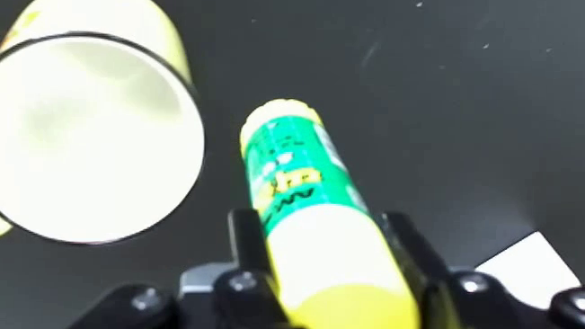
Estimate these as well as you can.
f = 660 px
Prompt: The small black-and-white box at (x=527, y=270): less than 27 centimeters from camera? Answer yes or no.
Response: no

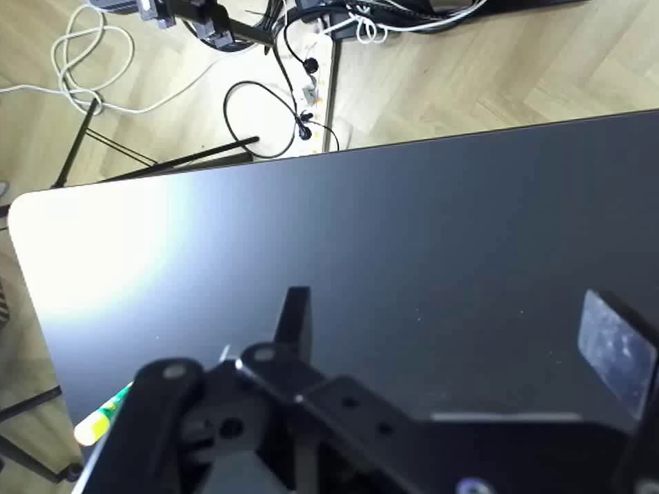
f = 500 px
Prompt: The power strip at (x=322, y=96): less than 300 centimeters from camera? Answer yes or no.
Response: yes

